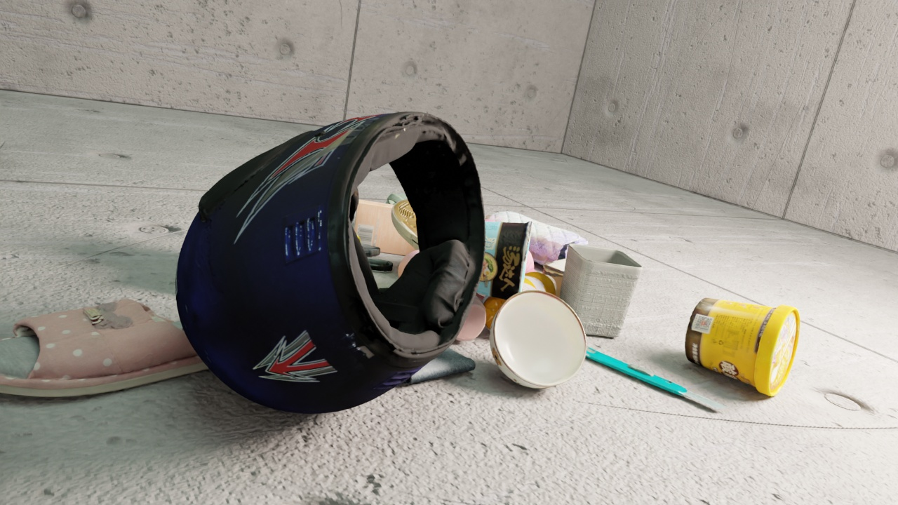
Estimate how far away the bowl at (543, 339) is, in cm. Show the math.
Edge pixels: (538, 291), (538, 389)
Real size across the line of sight: about 11.4 cm
Apparent size = 389 - 291 = 98 px
Focal length: about 640 px
Depth = focal length * real size / apparent size = 640 * 11.4 / 98 = 74.4 cm
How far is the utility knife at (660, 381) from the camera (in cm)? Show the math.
Edge pixels: (585, 352), (722, 409)
Real size across the line of sight: about 18.7 cm
Apparent size = sqrt((722 - 585)^2 + (409 - 352)^2) = 148 px
Depth = focal length * real size / apparent size = 640 * 18.7 / 148 = 80.9 cm
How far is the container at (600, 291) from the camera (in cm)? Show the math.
Edge pixels: (606, 249), (591, 336)
Real size across the line of sight: about 13.0 cm
Apparent size = sqrt((606 - 591)^2 + (336 - 249)^2) = 88 px
Depth = focal length * real size / apparent size = 640 * 13.0 / 88 = 94.5 cm
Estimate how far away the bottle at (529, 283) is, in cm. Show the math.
Edge pixels: (485, 312), (553, 277)
Real size across the line of sight: about 11.0 cm
Apparent size = sqrt((553 - 485)^2 + (312 - 277)^2) = 76 px
Depth = focal length * real size / apparent size = 640 * 11.0 / 76 = 92.6 cm
